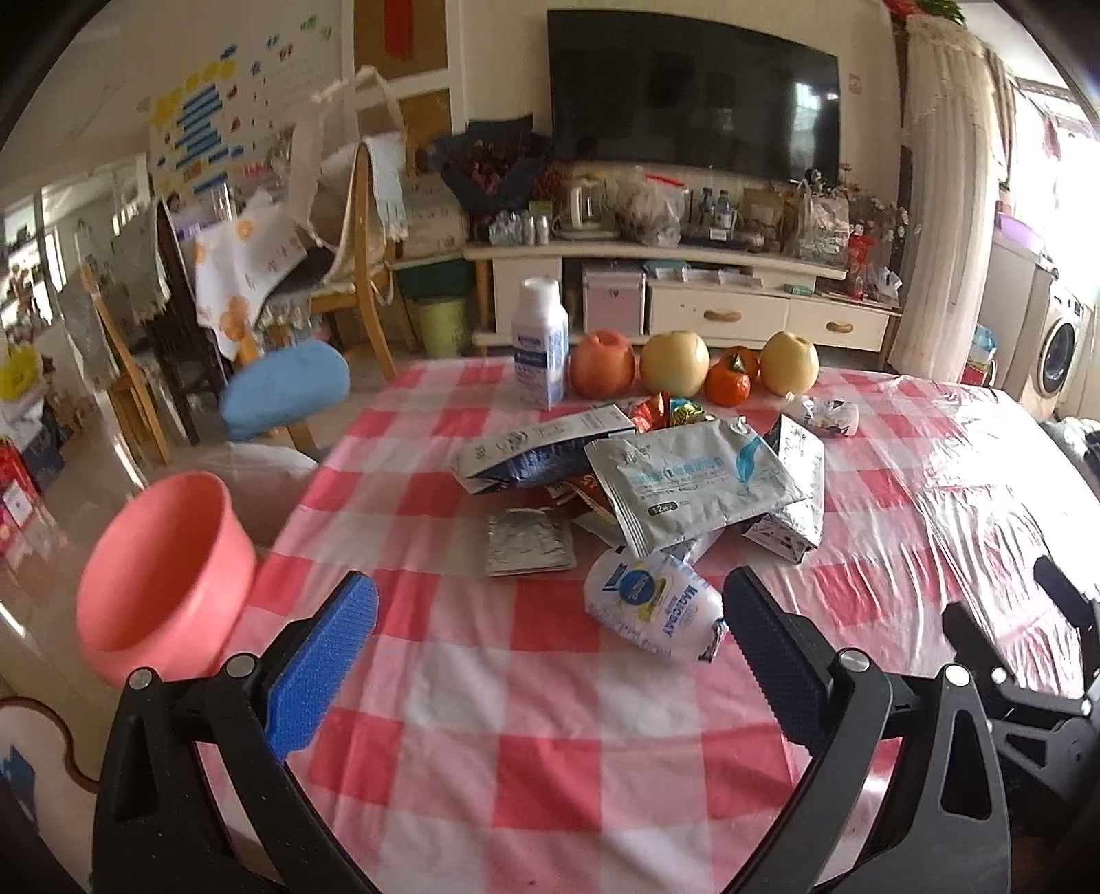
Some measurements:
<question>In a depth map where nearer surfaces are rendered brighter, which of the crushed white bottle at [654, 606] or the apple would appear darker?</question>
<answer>the apple</answer>
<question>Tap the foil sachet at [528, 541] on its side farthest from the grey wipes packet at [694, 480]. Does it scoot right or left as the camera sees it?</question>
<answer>right</answer>
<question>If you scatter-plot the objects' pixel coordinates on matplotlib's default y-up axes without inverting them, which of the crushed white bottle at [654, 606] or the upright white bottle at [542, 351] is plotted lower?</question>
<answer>the upright white bottle</answer>
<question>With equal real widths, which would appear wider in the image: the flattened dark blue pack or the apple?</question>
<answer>the flattened dark blue pack</answer>
